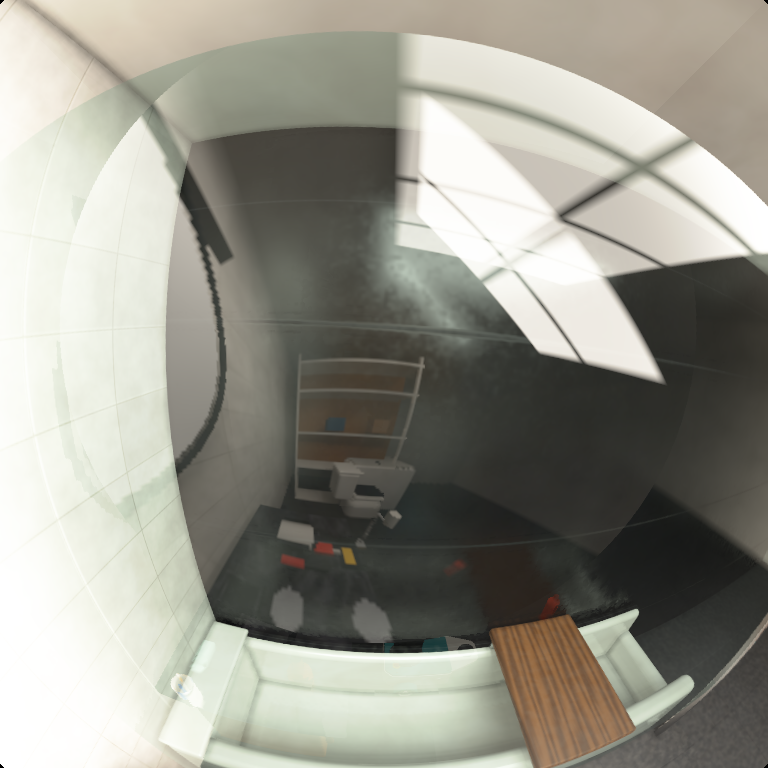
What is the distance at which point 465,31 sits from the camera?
39.1cm

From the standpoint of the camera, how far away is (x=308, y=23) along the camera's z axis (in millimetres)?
381

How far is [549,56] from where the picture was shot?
0.404 metres

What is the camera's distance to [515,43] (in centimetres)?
39.5
